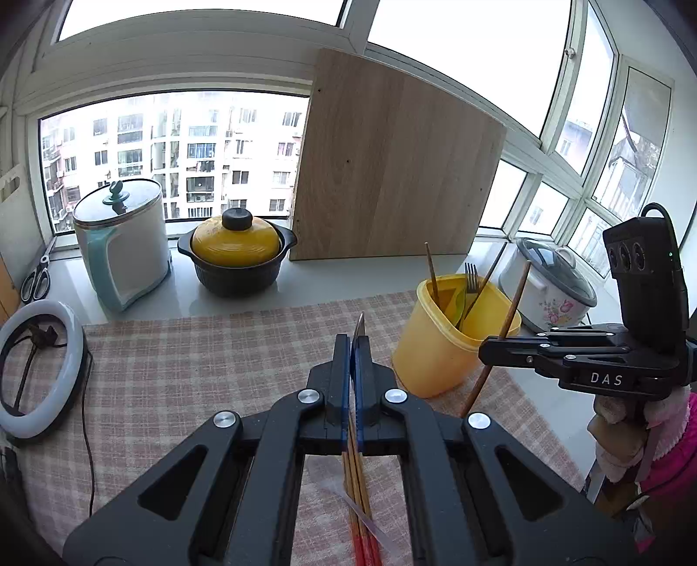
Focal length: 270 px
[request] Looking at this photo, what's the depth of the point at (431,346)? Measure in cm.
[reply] 29.2 cm.
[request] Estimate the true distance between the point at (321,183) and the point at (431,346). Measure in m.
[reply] 0.339 m.
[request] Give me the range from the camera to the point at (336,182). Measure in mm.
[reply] 482 mm.
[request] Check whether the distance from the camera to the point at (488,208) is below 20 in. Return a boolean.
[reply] False
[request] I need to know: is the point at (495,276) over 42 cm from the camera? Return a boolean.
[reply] True
